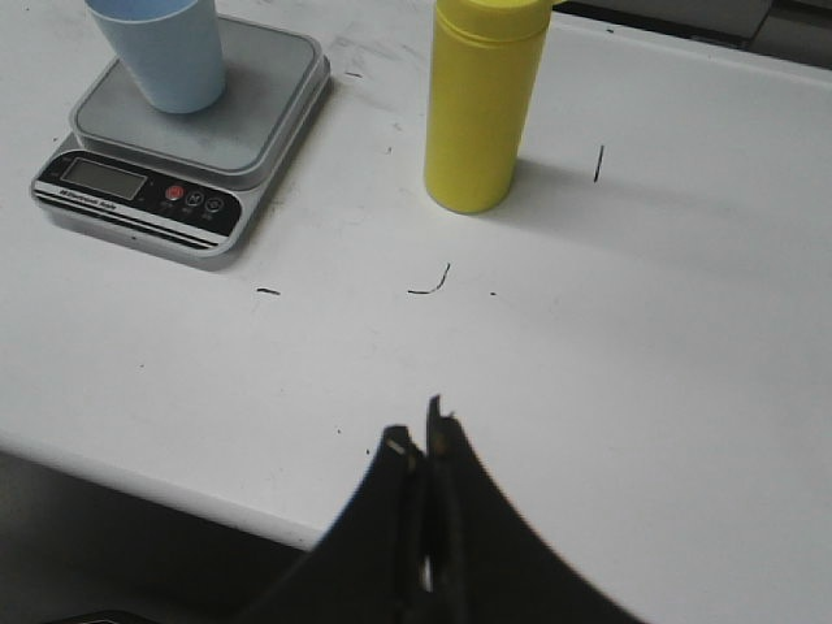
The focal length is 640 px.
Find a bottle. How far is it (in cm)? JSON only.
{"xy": [486, 39], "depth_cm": 33.0}
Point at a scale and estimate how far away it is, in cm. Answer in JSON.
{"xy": [146, 178], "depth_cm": 43.6}
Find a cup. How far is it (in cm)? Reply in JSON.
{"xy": [165, 39], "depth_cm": 37.9}
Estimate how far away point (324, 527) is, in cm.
34.7
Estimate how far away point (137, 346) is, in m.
0.398
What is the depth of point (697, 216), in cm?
46.6
